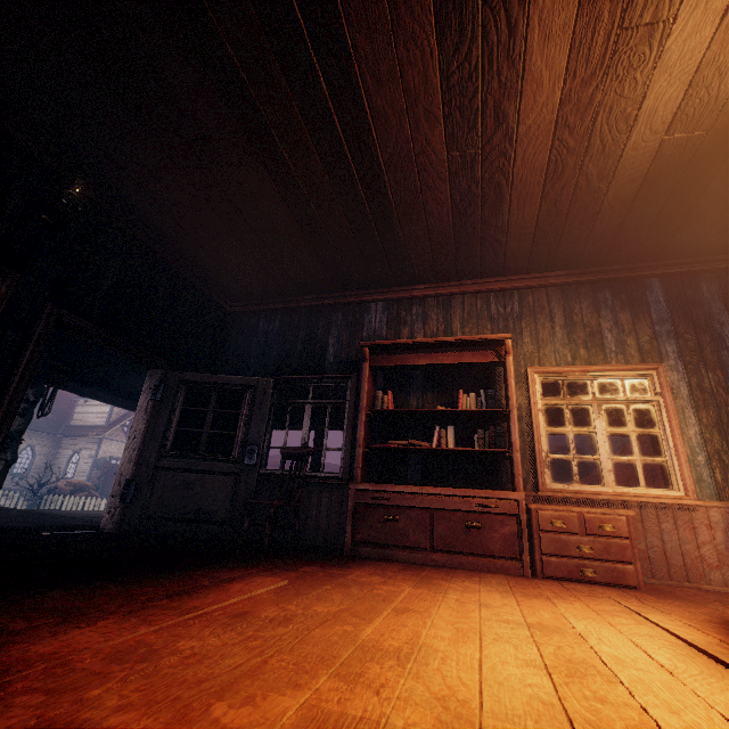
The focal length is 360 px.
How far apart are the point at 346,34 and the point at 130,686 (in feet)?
13.1

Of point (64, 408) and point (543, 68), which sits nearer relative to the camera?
point (543, 68)

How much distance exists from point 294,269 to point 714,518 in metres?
6.08

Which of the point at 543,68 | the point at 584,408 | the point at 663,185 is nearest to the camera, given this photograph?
the point at 543,68

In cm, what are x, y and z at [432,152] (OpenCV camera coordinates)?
(69, -218, 374)

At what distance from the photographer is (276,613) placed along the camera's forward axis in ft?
5.89

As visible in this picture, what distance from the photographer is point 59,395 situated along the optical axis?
31312 millimetres

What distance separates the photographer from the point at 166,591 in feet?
6.65

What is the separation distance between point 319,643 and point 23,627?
1.12 metres

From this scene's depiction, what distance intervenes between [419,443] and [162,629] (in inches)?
143

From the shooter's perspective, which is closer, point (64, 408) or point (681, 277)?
point (681, 277)

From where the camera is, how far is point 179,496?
187 inches

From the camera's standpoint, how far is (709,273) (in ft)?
15.9

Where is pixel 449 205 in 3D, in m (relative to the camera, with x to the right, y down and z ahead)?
(1.02, -1.90, 4.36)

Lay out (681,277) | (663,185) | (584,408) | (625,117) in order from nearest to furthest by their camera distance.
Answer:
(625,117)
(663,185)
(681,277)
(584,408)

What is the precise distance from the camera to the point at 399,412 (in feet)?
16.0

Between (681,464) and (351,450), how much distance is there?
12.9ft

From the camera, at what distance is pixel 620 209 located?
423 cm

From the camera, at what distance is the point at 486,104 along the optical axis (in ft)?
10.7

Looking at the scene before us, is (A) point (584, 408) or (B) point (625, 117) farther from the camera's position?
(A) point (584, 408)

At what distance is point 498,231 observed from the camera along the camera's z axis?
4703 mm

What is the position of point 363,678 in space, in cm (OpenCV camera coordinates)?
(0, 102, 118)

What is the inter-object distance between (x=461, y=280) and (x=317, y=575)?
456 centimetres
